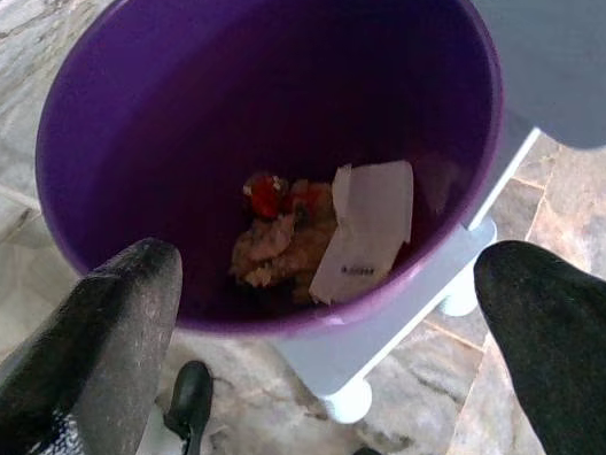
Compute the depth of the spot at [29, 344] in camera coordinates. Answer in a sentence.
The photo places the spot at [29, 344] at a depth of 2.5 inches.
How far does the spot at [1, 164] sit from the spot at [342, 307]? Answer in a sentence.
A string stretched from the spot at [342, 307] to the spot at [1, 164] would measure 43.2 inches.
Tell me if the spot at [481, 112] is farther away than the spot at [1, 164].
Nope
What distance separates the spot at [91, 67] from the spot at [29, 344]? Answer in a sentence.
The Euclidean distance from the spot at [91, 67] to the spot at [29, 344] measures 12.8 inches.
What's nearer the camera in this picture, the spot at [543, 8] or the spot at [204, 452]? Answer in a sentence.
For the spot at [543, 8] versus the spot at [204, 452], closer to the camera is the spot at [543, 8].
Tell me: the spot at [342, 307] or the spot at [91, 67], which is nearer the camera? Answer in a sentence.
Comparing the spot at [342, 307] with the spot at [91, 67], the nearer to the camera is the spot at [342, 307].
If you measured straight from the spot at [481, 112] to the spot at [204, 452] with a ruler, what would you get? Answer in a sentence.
The spot at [481, 112] and the spot at [204, 452] are 27.3 inches apart.
